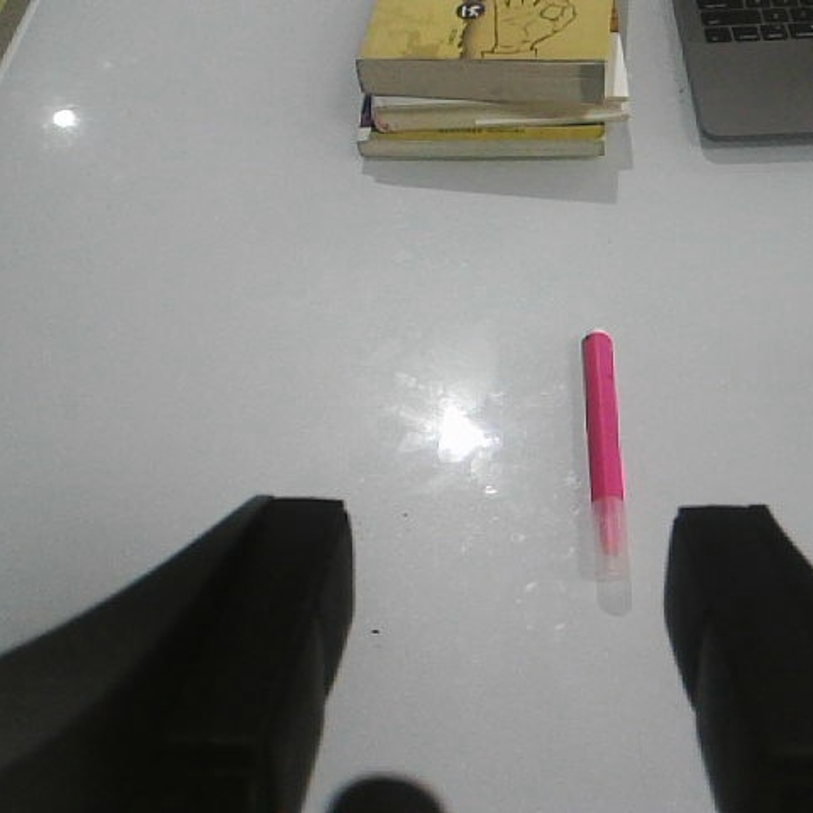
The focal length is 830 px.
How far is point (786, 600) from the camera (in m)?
0.092
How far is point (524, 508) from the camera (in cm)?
39.2
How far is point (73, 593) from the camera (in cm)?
37.3
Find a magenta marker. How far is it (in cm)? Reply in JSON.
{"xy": [598, 356], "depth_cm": 41.9}
